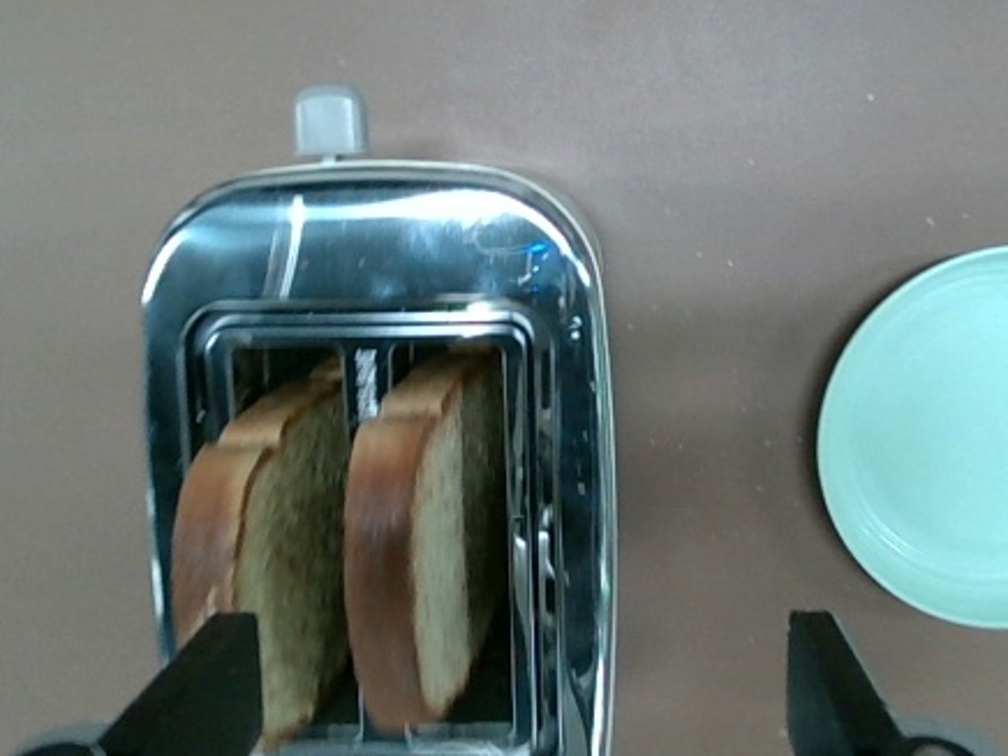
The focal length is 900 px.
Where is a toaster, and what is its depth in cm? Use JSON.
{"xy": [368, 264], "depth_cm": 28.1}
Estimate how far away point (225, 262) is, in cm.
28.3
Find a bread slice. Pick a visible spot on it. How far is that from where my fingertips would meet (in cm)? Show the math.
Where the fingertips would meet: pixel (526, 630), depth ≈ 16.4 cm
Bread slice: pixel (424, 495), depth ≈ 26.2 cm
Ahead = object depth - fingertip depth = 26.2 - 16.4 = 9.8 cm
Right of the fingertips ≈ -3.6 cm
Down from the fingertips ≈ -0.2 cm
Total distance = √(ahead² + right² + down²) = √(9.8² + (-3.6)² + (-0.2)²) = 10.4 cm
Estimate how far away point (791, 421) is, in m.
0.477
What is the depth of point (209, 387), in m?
0.291
